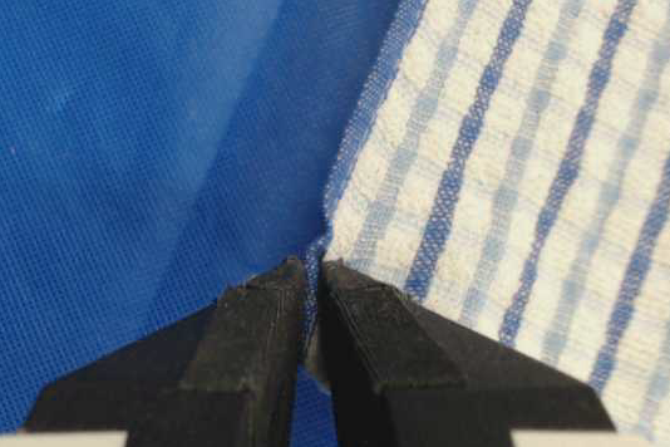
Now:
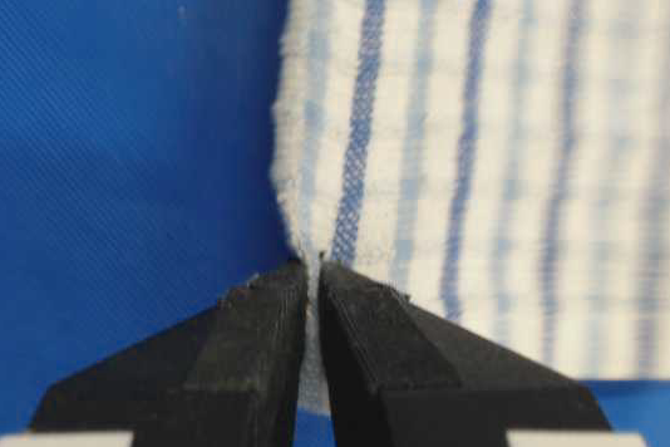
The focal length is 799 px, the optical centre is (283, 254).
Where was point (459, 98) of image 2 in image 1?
out of view
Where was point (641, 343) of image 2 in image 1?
out of view
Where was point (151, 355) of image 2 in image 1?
on the gripper
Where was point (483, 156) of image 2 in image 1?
out of view
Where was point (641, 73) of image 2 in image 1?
out of view
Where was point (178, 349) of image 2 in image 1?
on the gripper
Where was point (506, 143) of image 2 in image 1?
out of view
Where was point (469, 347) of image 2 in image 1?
on the gripper
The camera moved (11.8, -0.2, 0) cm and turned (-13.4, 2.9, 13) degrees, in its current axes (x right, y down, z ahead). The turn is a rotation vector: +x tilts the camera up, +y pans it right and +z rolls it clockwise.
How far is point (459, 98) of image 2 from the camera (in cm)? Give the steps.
Same point in image 1: out of view, so can't triangulate
Depth by eye ≈ 19.1 cm
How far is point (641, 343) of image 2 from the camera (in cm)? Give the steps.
Same point in image 1: out of view, so can't triangulate
Depth by eye ≈ 19.9 cm
